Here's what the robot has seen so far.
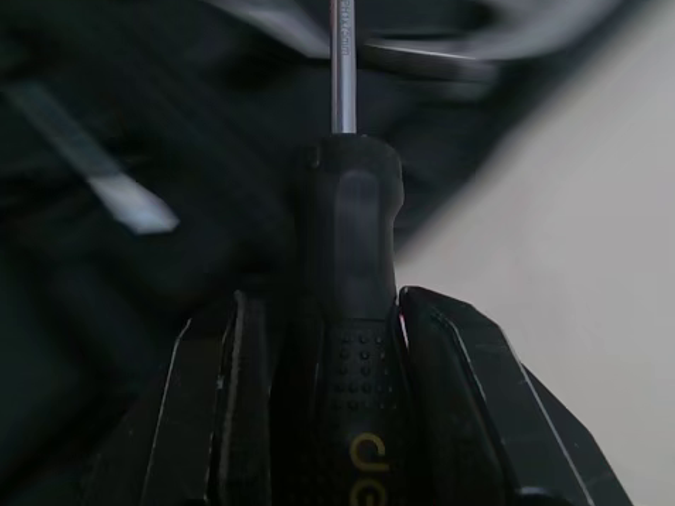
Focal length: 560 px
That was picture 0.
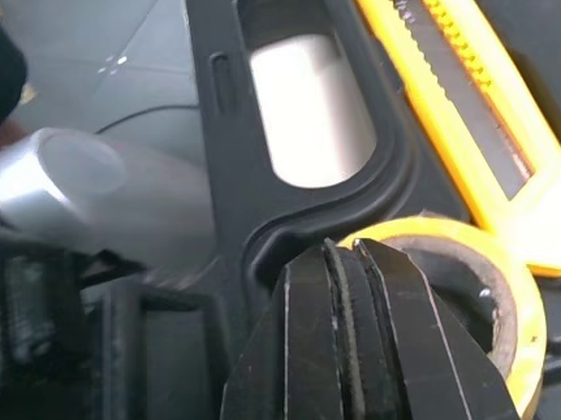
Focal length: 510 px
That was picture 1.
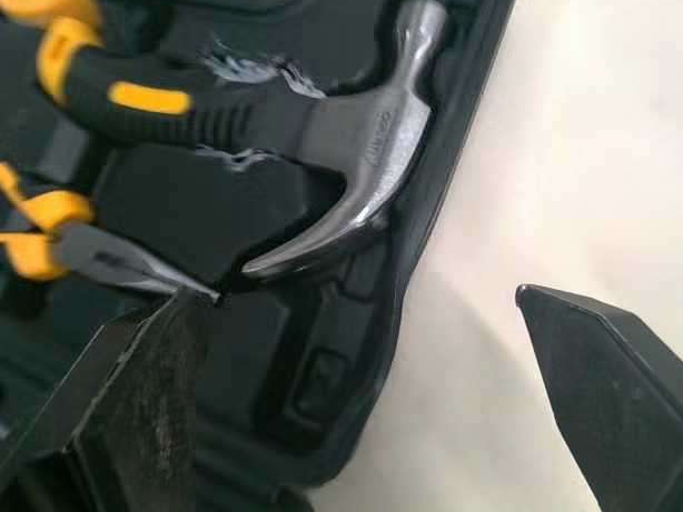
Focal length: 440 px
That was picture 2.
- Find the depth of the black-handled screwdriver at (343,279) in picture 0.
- 3.5 inches
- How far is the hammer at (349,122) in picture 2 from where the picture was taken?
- 5.1 inches
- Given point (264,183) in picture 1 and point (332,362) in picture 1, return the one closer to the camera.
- point (332,362) in picture 1
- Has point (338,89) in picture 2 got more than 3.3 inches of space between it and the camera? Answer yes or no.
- yes
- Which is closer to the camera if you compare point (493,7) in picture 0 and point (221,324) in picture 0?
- point (221,324) in picture 0
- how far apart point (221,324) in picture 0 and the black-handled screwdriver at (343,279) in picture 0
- 0.8 inches
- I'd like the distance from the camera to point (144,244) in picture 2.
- 5.6 inches
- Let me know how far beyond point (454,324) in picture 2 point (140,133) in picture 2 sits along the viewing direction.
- 1.0 inches
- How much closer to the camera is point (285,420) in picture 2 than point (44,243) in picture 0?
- 1.3 inches
